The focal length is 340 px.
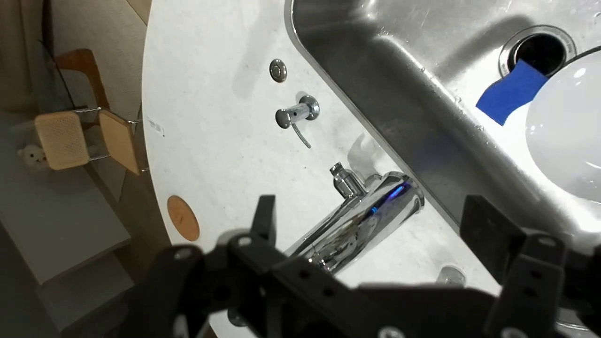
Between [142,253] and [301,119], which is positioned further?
[142,253]

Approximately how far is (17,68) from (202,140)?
14.423 feet

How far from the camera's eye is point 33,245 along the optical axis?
4778mm

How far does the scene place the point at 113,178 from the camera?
5068 millimetres

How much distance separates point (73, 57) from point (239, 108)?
11.495 feet

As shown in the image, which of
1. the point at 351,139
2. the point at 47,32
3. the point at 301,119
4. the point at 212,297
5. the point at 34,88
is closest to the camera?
the point at 212,297

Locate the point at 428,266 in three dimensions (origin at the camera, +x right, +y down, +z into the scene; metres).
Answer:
(0.239, 0.183, 0.655)

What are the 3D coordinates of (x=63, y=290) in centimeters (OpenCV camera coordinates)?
(-396.1, 199.4, 571.2)

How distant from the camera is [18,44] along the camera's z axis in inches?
146.42

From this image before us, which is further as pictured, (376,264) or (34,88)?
(34,88)

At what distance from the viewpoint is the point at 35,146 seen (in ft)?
14.715

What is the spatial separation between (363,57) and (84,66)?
3.693 meters

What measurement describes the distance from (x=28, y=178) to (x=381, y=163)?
19.900 feet

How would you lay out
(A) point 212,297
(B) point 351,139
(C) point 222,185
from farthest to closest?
(C) point 222,185 > (B) point 351,139 > (A) point 212,297

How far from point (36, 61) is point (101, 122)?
6.831 feet

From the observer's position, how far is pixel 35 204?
4972 mm

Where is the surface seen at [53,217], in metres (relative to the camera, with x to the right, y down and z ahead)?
(-3.636, 0.696, 5.035)

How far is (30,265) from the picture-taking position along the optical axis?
15.327 feet

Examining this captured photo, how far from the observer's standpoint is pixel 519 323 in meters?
0.072

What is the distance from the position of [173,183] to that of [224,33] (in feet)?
2.196

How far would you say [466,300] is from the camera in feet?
0.301

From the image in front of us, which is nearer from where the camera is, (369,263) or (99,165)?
(369,263)

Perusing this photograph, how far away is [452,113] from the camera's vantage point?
734mm
